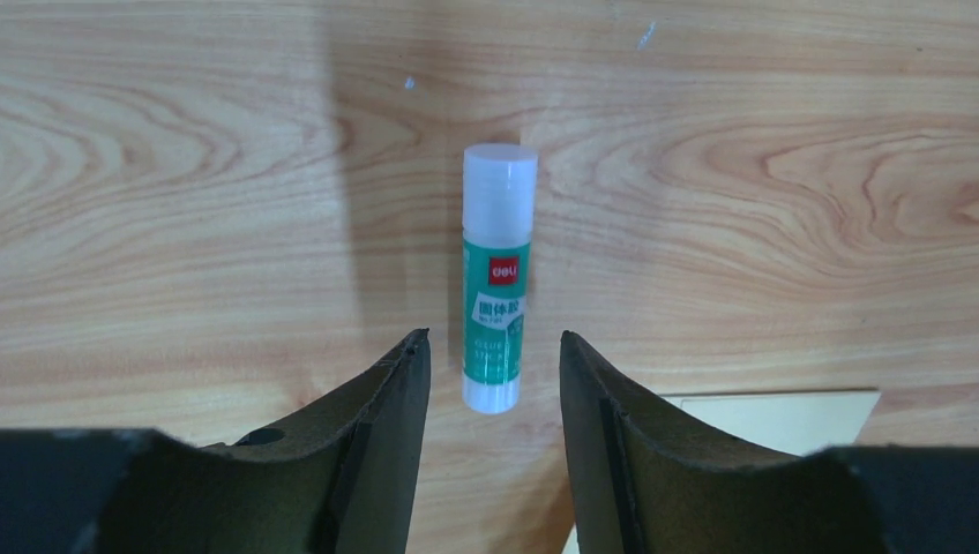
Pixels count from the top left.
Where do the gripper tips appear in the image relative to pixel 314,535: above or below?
Above.
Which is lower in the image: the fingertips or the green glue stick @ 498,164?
The fingertips.
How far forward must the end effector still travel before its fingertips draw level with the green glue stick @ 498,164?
Approx. 2.2 cm.
